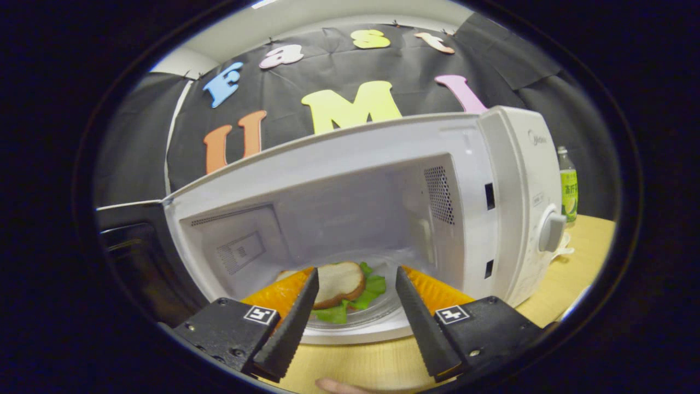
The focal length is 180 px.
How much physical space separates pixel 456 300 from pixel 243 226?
0.307m

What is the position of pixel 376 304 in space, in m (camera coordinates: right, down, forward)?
(0.032, 0.153, 0.190)

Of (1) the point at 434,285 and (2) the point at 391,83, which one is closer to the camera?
(1) the point at 434,285

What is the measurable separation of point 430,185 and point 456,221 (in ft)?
0.198

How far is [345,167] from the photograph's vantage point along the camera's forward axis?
0.363ft

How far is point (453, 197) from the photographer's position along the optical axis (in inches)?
4.98

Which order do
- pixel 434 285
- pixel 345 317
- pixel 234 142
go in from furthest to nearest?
pixel 234 142 → pixel 345 317 → pixel 434 285

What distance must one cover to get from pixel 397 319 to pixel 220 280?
0.744 feet

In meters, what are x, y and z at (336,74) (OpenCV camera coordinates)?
(-0.062, -0.580, 0.532)

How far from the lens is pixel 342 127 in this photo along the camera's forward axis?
524 mm

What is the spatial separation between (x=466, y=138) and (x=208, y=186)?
0.216 meters

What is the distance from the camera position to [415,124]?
0.347 ft

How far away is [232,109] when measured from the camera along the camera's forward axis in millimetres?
519

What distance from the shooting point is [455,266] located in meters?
0.139

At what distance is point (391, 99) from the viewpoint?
20.51 inches

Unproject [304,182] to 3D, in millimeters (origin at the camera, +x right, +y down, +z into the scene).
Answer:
(-31, -14, 112)

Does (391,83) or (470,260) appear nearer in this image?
(470,260)

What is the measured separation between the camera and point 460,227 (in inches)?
4.85

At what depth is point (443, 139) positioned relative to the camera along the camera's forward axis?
0.354 feet

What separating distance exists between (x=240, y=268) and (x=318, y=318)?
5.52 inches

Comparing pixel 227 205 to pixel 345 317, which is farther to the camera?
pixel 345 317

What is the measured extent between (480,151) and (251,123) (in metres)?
0.705

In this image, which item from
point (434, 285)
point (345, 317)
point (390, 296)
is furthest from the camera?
point (390, 296)
